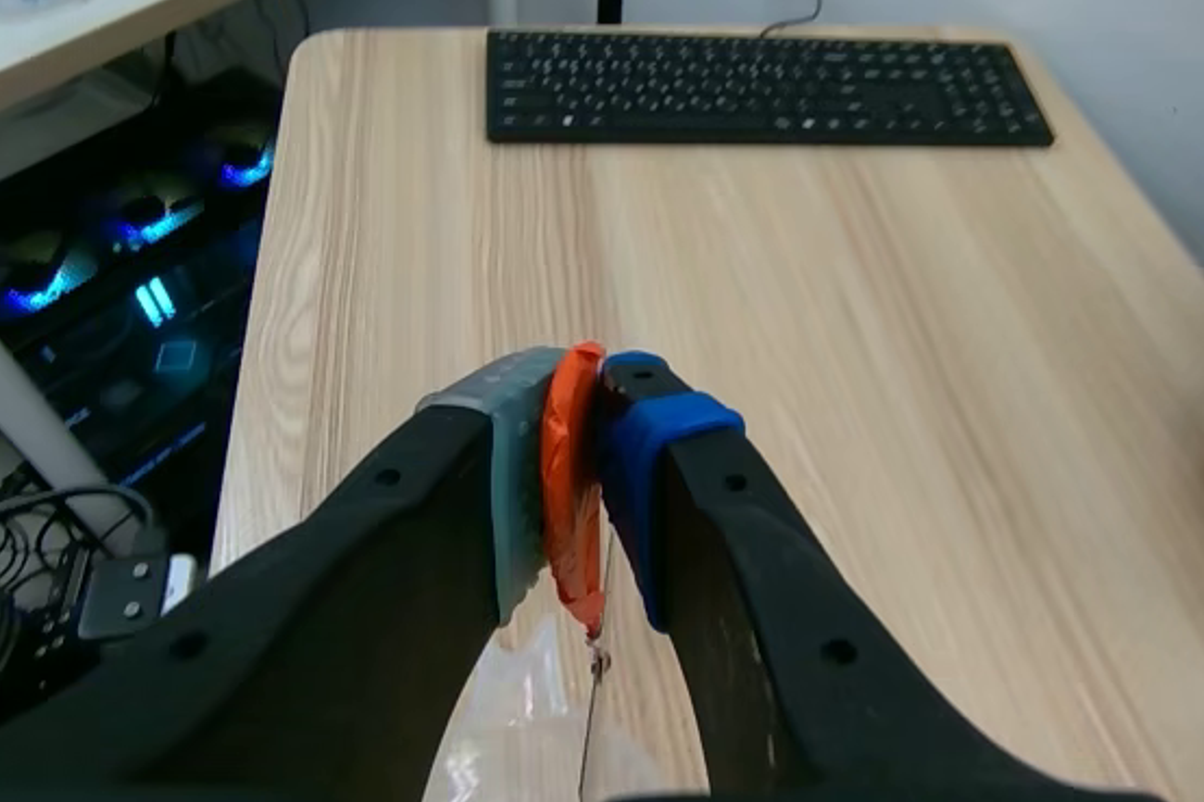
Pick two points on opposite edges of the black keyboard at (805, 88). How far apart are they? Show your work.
Physical span ≈ 40.4 cm
Endpoints: (487, 86), (1028, 90)
Apparent span = √((1028 - 487)² + (90 - 86)²) = 541 px
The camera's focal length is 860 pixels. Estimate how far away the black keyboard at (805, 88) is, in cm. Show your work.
Depth = focal length · physical span / apparent span = 860 · 40.4 / 541 = 64.2 cm
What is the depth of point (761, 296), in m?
0.506
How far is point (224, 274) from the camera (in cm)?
105.0
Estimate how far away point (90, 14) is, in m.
0.606
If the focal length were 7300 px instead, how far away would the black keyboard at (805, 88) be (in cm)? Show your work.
Depth = focal length · physical span / apparent span = 7300 · 40.4 / 541 = 545.1 cm
